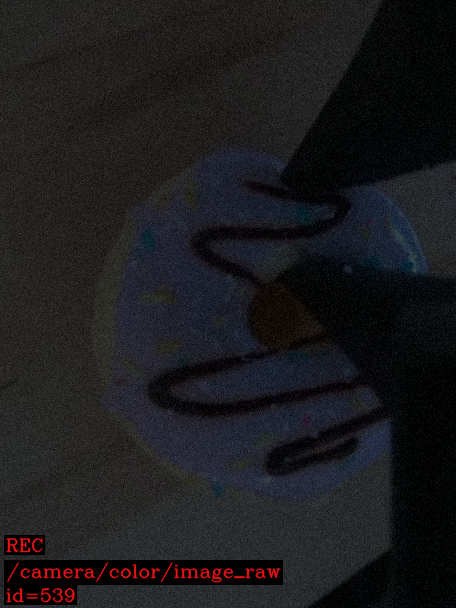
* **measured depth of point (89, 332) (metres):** 0.12
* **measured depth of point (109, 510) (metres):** 0.13
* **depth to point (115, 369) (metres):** 0.09
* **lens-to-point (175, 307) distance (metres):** 0.09
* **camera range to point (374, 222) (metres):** 0.10
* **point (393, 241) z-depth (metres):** 0.10
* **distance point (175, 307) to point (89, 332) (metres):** 0.04
